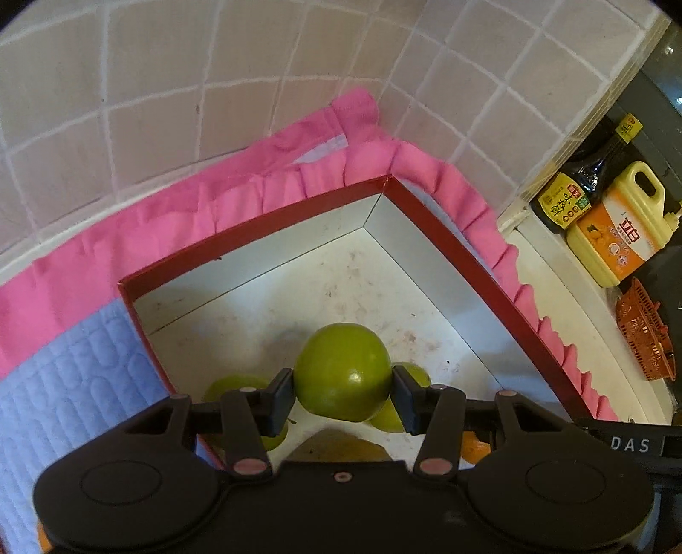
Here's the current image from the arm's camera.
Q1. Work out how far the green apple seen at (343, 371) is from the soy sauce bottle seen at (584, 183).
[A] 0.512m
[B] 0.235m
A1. [A]

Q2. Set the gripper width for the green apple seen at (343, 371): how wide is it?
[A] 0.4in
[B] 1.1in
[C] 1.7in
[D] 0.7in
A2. [C]

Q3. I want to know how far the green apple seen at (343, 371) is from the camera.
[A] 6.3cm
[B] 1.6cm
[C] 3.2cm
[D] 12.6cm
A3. [D]

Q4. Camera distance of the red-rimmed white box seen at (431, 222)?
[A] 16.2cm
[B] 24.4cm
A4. [B]

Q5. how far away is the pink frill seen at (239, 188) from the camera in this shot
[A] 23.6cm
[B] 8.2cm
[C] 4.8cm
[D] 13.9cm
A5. [A]

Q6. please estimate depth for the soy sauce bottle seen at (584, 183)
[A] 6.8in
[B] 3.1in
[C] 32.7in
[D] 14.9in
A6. [D]

